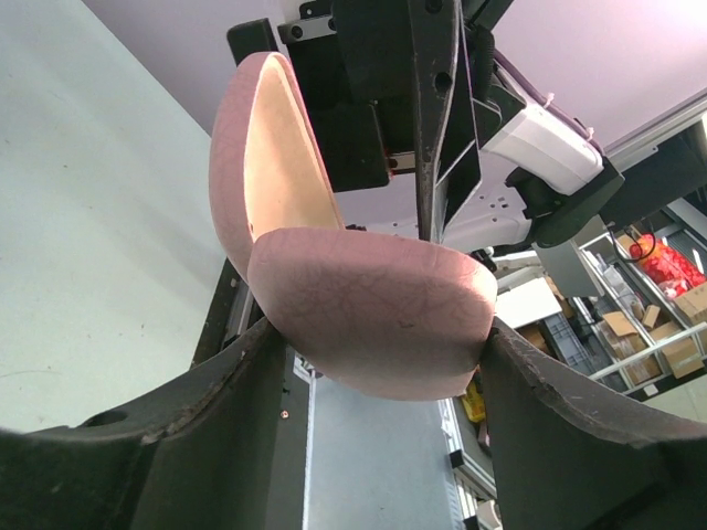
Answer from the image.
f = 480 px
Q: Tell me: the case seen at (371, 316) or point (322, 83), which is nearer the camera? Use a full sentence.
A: From the camera's viewpoint, the closer of the case seen at (371, 316) and point (322, 83) is the case seen at (371, 316).
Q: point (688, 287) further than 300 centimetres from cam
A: Yep.
